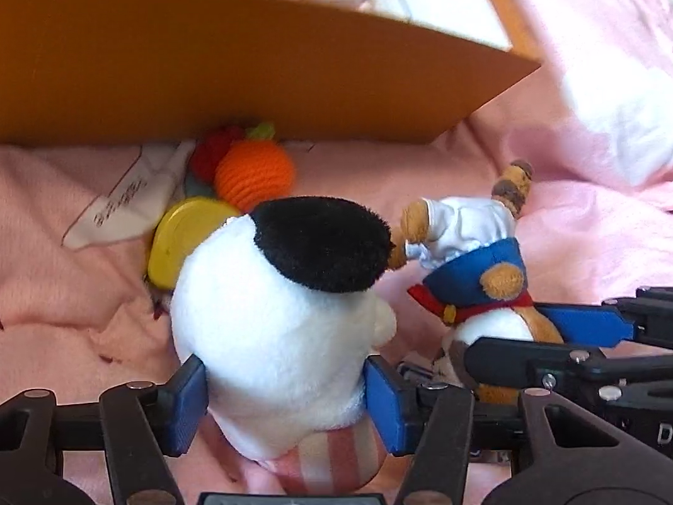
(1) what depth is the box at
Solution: 156 mm.
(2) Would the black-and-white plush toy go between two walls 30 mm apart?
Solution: Nope.
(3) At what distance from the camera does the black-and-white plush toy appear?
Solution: 130 mm.
